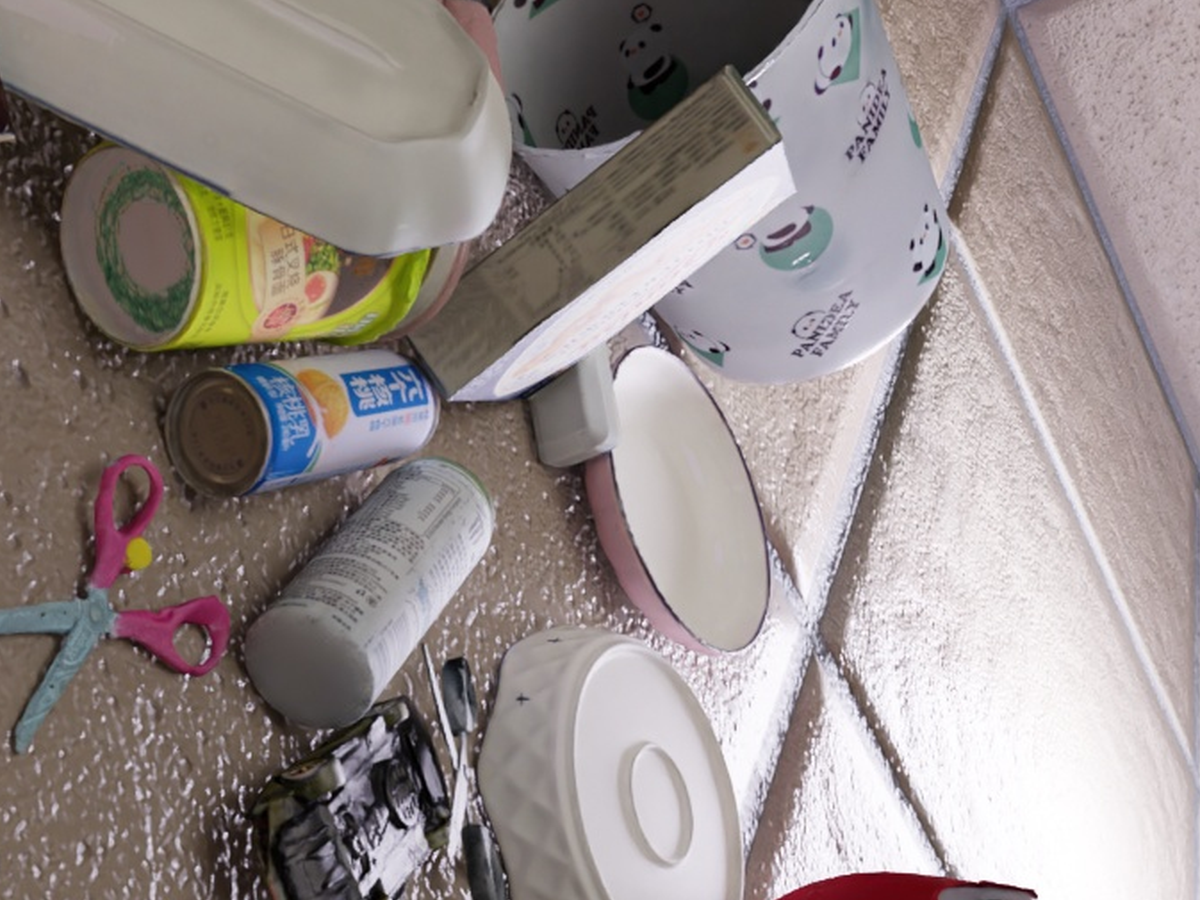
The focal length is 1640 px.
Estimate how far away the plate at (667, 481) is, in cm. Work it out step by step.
Opposite edges: (629, 349), (731, 653)
Real size ≈ 19.1 cm
Apparent size = √((731 − 629)² + (653 − 349)²) = 321 px
Distance from the camera = focal length × real size ÷ apparent size = 1640 × 19.1 ÷ 321 = 97.6 cm
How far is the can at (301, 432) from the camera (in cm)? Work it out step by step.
Opposite edges: (167, 449), (440, 395)
Real size ≈ 11.9 cm
Apparent size = √((440 − 167)² + (449 − 395)²) = 278 px
Distance from the camera = focal length × real size ÷ apparent size = 1640 × 11.9 ÷ 278 = 70.2 cm
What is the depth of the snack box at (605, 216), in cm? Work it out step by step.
Opposite edges: (433, 383), (770, 120)
Real size ≈ 20.4 cm
Apparent size = √((770 − 433)² + (383 − 120)²) = 427 px
Distance from the camera = focal length × real size ÷ apparent size = 1640 × 20.4 ÷ 427 = 78.4 cm
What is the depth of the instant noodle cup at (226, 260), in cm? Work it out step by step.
Opposite edges: (60, 206), (408, 320)
Real size ≈ 14.7 cm
Apparent size = √((408 − 60)² + (320 − 206)²) = 366 px
Distance from the camera = focal length × real size ÷ apparent size = 1640 × 14.7 ÷ 366 = 65.9 cm
